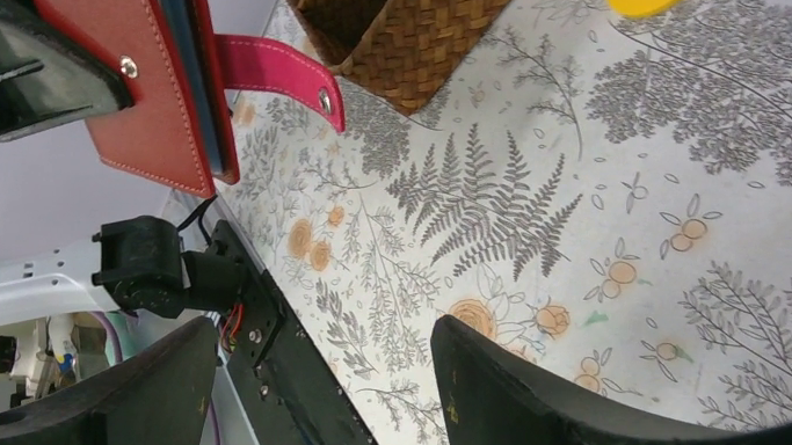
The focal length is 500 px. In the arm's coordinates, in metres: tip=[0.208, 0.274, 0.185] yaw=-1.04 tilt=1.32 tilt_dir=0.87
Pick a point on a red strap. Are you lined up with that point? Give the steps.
Red strap: at (264, 66)
Where the gripper would land if lowered vertically: (603, 358)
Error right in the image: about -0.017 m
Error up in the image: about 0.095 m
Image right, in the arm's axes = (cos(yaw), sin(yaw)) = (cos(-1.04), sin(-1.04)) = (0.506, -0.862)
Image up, in the arm's axes = (-sin(yaw), cos(yaw)) = (0.862, 0.506)
Move = error right * image right + error up * image up = -0.017 * (0.506, -0.862) + 0.095 * (0.862, 0.506) = (0.073, 0.063) m
Target = tip + move = (0.208, 0.274) + (0.073, 0.063) = (0.281, 0.337) m
Distance to move = sqrt(0.073^2 + 0.063^2) = 0.096 m
Lined up (within 0.02 m)? 0.096 >= 0.02, so no
